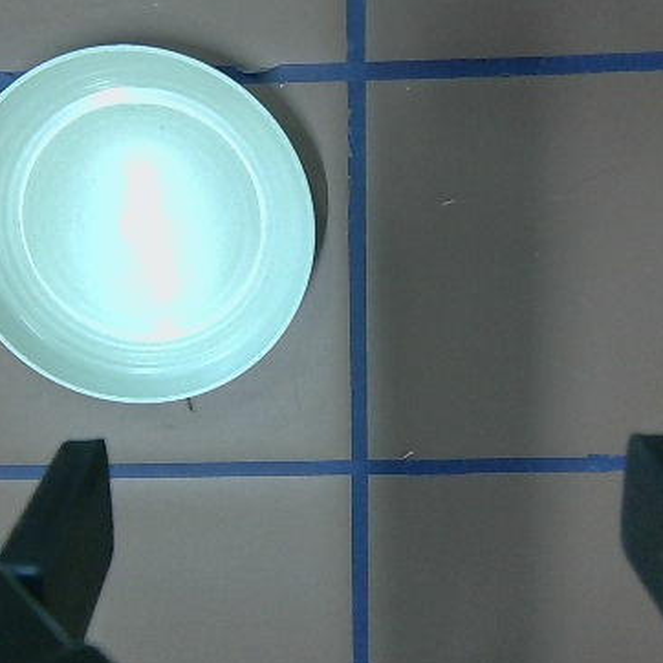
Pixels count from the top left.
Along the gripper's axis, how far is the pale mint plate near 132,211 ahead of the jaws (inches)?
12.5 in
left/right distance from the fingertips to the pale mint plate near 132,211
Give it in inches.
Left: 4.5 in
